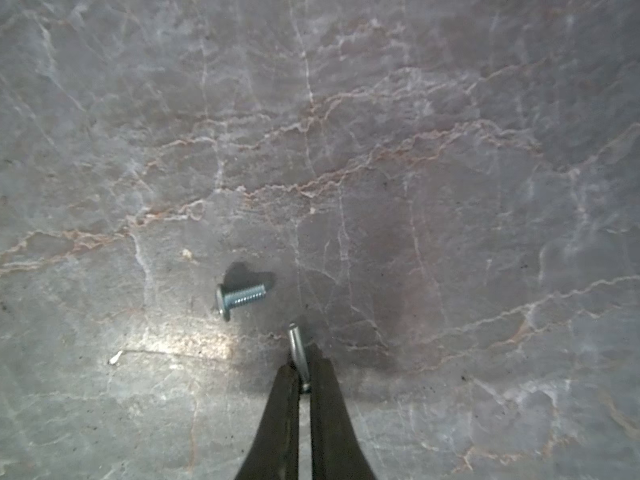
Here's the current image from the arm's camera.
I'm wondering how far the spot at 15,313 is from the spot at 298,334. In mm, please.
That's roughly 103 millimeters.
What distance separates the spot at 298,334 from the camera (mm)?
About 97 millimeters from the camera.
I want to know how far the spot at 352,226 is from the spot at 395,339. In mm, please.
Somewhere around 42 millimeters.
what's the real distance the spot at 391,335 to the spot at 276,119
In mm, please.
It's about 80 millimeters.
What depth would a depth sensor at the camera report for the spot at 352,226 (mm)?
Depth: 91 millimeters.
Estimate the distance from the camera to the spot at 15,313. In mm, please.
Its depth is about 91 millimeters.
